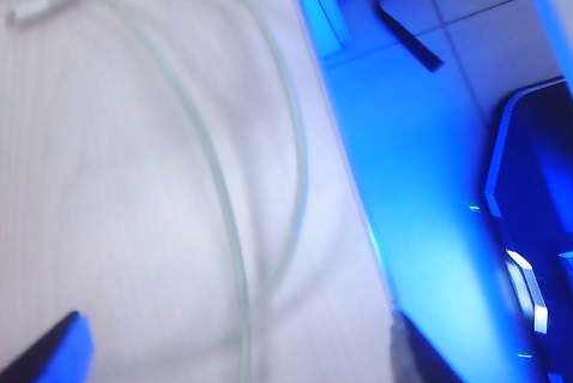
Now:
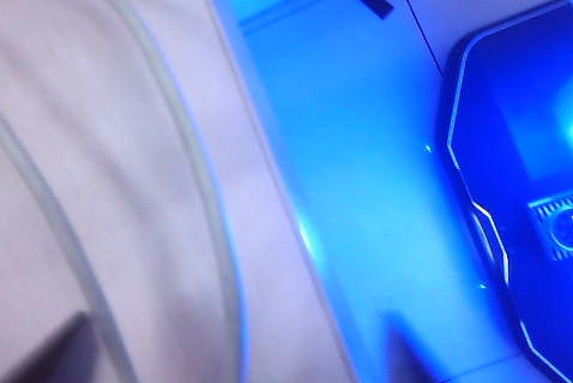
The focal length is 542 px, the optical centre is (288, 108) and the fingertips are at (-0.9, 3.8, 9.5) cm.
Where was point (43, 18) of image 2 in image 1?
[192, 14]
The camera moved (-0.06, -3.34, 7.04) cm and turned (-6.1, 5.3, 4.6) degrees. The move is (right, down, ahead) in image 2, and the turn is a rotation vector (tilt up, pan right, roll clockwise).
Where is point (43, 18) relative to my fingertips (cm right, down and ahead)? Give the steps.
In image 1: (192, 14)
Lens distortion: small
Corrected for the turn = (192, 14) rotated by (6.1, -5.3, -4.6) degrees = (126, -39)
Parallax in x = 126 - 43 = 83 px
Pixels from centre = 126 - 288 = -162 px
Depth = (focal length * move right - pixels from centre * move ahead) / parallax = (542 * (-0.06) - (-162) * 7.04) / 83 = (-32.52 - (-1140.48)) / 83 = 1107.96 / 83 = 13.3 cm
Right of the camera = (x - centre x) * depth / focal length = (43 - 288) * 13.3 / 542 = -6.0 cm
Down from the camera = (y - centre y) * depth / focal length = (18 - 108) * 13.3 / 542 = -2.2 cm
Offset = (right, down, depth) - fingertips = (-6.0, -2.2, 13.3) - (-0.9, 3.8, 9.5) = (-5.1, -6.0, 3.8) cm
If I closed now, would that point be between the fingertips? no
